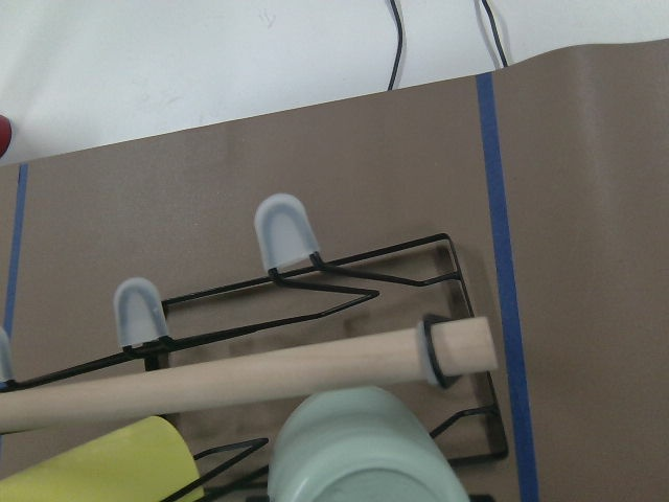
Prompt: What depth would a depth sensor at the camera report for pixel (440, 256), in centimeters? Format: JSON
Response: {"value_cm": 30.7}

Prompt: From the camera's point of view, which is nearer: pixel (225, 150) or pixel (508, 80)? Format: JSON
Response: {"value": "pixel (508, 80)"}

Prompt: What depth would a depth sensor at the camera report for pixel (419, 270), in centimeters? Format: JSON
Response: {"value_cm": 31.0}

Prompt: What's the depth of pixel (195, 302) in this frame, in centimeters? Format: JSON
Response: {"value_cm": 35.7}

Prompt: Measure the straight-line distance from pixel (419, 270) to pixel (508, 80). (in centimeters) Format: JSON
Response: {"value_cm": 13.7}

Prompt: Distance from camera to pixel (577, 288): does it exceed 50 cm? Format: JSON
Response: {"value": false}

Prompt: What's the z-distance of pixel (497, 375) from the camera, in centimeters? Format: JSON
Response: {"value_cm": 28.4}

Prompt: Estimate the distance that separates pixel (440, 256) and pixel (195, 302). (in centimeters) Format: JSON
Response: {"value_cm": 18.0}

